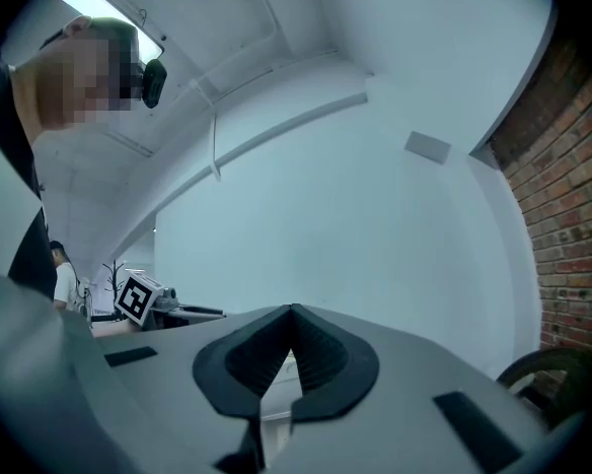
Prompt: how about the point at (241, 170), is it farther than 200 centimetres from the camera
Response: No.

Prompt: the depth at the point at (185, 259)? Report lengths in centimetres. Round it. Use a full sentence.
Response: In this image, the depth of the point at (185, 259) is roughly 106 centimetres.

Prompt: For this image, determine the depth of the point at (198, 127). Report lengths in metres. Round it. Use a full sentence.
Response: The z-distance from the camera to the point at (198, 127) is 1.32 metres.

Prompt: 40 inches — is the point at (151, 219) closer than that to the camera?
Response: No.

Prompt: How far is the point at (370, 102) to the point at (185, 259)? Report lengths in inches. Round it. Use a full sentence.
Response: The straight-line distance between the point at (370, 102) and the point at (185, 259) is 72 inches.

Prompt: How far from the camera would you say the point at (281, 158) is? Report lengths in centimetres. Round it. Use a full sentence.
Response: Seen from the camera, the point at (281, 158) lies at a depth of 92 centimetres.

